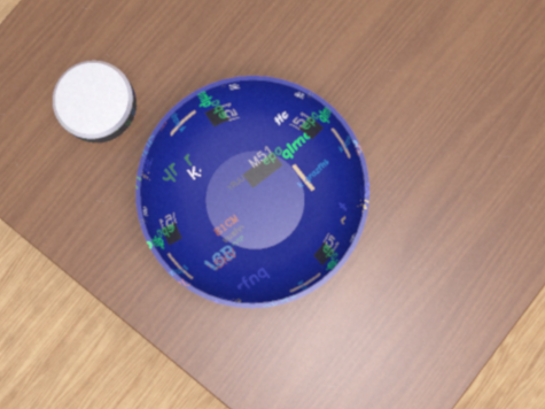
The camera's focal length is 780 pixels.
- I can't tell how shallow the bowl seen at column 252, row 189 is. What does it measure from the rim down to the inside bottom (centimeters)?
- about 8 cm
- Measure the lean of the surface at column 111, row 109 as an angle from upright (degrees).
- about 90°
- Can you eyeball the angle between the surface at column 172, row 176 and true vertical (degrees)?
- about 43°
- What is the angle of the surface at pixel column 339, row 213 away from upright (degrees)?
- about 42°
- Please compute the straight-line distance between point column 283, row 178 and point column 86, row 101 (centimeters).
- about 23 cm
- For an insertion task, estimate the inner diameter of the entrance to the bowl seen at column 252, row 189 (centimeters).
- about 22 cm
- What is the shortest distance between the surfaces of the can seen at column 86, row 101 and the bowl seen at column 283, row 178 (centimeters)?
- about 6 cm
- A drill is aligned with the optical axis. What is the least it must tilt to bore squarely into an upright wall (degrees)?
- about 84°
